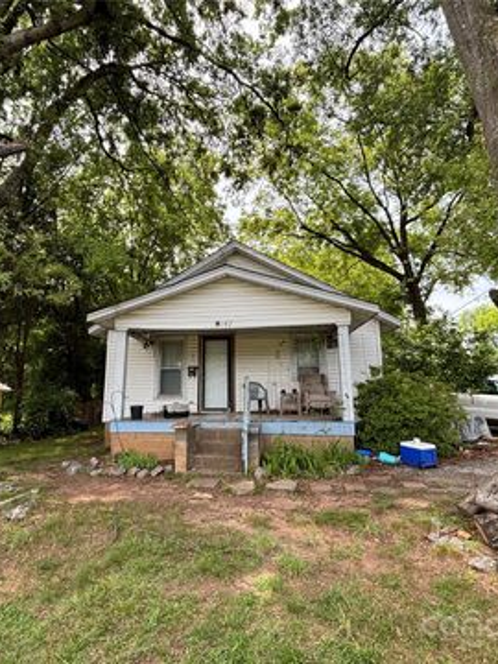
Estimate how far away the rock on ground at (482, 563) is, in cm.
335.7
